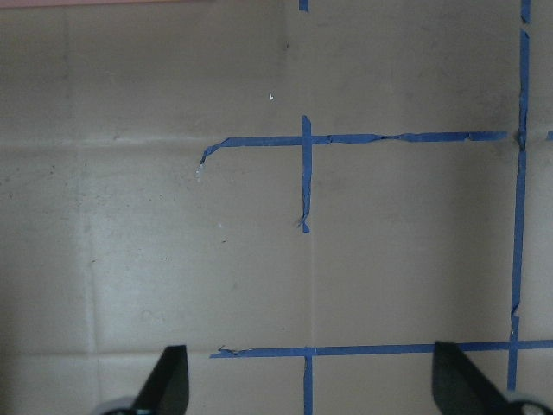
### How far away from the viewer does point <227, 53> sit in cm? Leave out the unit.
42.8

### Please tell me the depth of point <225, 226> as seen from the camera. (in cm) Leave out the unit.
44.7

### how far away is point <216, 98> from the camera in this shot
(in cm) Leave out the unit.
43.3

### Camera distance of point <340, 336> in cm? Leave out the unit.
46.2

